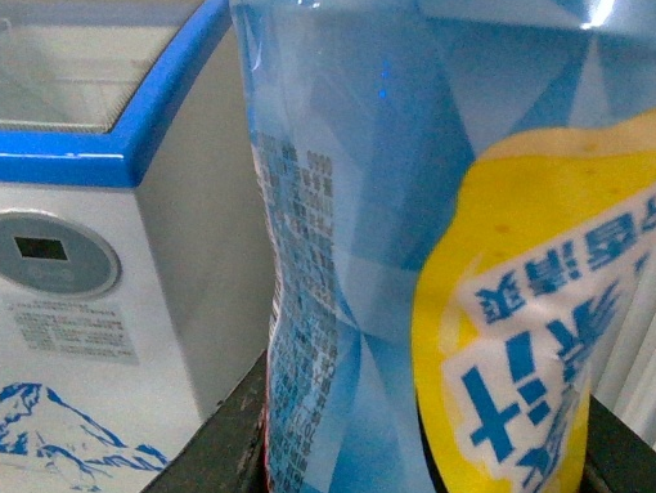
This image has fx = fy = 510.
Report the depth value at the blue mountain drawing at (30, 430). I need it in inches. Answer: ~19.0 inches
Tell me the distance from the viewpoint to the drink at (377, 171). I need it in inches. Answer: ~2.1 inches
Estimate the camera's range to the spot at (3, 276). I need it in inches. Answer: ~14.9 inches
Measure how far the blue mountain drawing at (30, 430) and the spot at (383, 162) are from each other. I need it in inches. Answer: ~21.3 inches
